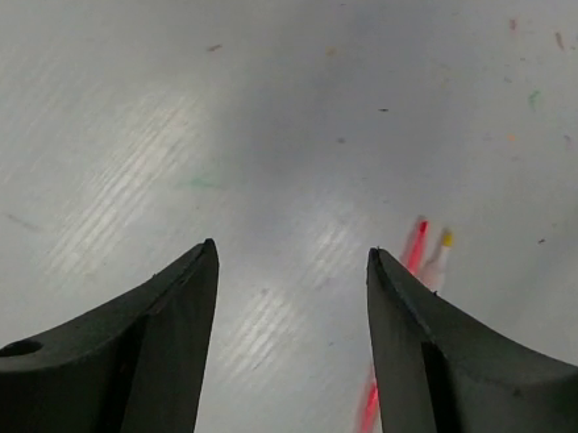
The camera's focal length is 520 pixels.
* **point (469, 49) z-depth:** 25.2 centimetres
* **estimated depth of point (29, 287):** 26.5 centimetres
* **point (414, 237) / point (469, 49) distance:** 10.1 centimetres
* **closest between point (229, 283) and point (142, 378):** Point (142, 378)
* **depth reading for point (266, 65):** 24.7 centimetres
